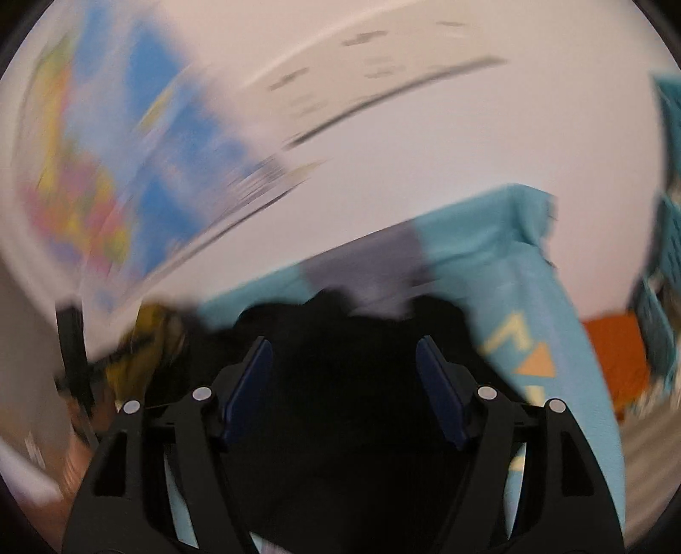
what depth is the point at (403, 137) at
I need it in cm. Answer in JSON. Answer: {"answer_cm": 23.7}
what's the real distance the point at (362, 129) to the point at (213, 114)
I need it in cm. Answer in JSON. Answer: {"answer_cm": 16.6}
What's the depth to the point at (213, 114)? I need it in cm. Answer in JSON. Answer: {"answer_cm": 22.8}
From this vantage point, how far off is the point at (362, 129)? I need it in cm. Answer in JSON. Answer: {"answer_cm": 23.7}
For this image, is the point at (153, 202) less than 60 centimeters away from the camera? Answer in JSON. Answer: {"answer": true}
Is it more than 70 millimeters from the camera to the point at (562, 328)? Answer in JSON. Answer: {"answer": true}
